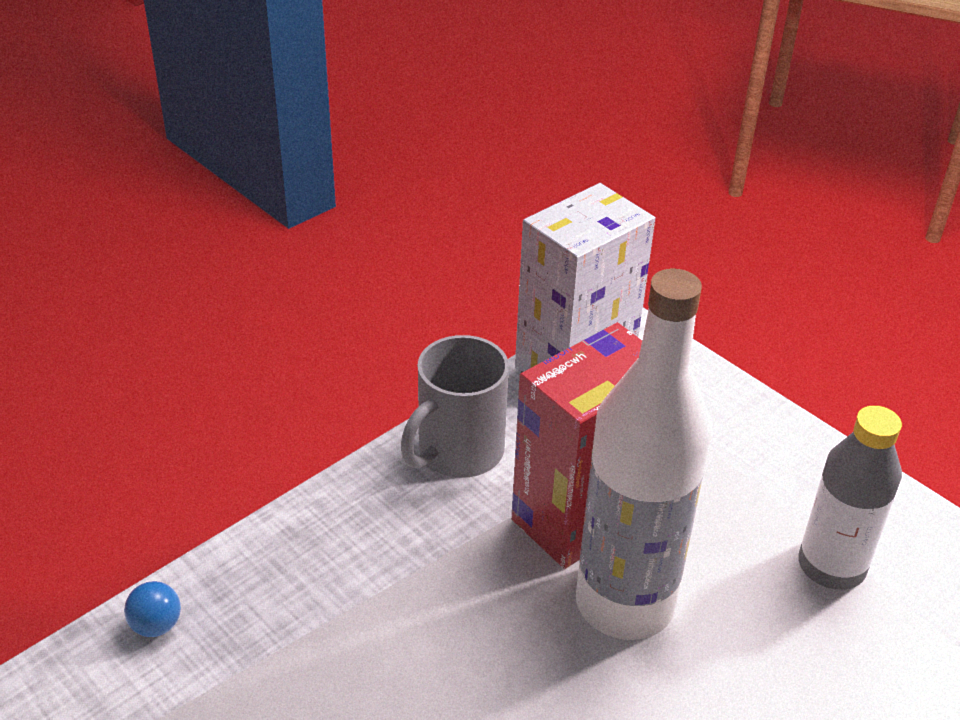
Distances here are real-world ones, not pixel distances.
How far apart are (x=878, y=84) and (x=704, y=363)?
1.89 meters

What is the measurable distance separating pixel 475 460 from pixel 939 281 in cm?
149.9

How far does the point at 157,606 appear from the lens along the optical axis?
0.88 m

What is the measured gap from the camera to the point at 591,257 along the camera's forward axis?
1.00 meters

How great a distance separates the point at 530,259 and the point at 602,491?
0.907 ft

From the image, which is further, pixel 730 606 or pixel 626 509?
pixel 730 606

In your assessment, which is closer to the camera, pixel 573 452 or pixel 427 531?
pixel 573 452

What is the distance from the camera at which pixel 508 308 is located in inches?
85.05

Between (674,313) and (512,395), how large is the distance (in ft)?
1.27

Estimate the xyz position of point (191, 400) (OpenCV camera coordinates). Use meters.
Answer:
(-0.458, 0.064, 1.969)

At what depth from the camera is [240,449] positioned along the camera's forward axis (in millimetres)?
1891

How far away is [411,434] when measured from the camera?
0.97 meters

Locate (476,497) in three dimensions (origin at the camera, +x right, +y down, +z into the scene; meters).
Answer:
(-0.003, 0.113, 1.016)

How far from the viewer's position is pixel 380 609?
36.45 inches

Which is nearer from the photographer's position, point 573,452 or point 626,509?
point 626,509

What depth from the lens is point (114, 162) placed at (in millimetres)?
2479

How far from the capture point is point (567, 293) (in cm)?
102.1
